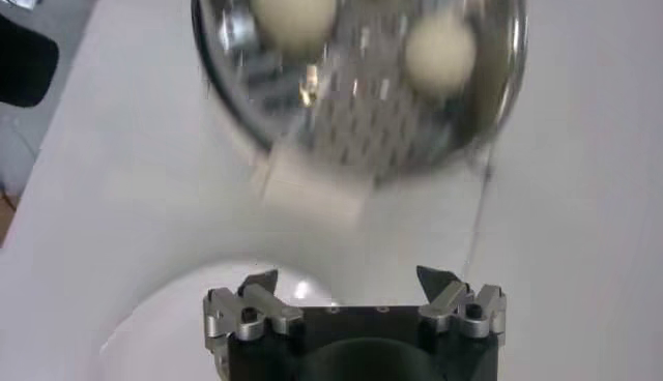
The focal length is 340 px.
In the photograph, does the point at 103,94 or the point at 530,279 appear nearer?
the point at 103,94

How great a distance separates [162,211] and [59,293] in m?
0.129

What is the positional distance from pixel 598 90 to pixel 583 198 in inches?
7.29

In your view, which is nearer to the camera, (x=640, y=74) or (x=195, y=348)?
(x=195, y=348)

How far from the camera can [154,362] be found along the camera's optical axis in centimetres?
38.2

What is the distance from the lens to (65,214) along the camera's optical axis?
1.186 feet

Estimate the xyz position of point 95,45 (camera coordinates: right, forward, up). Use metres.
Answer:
(-0.264, 0.375, 0.164)

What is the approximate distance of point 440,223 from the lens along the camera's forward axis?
52.2cm

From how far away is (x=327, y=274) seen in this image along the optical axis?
457 millimetres

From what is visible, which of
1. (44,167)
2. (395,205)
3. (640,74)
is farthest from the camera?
(640,74)

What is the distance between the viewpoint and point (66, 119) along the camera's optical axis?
14.32 inches

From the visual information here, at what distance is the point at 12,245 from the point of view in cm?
34.6

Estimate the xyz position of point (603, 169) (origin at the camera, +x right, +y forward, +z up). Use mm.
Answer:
(449, 570, 42)

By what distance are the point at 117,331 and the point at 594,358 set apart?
2.202 feet

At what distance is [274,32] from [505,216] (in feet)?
1.377

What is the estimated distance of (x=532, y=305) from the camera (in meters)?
0.503

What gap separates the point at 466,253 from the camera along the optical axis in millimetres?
538
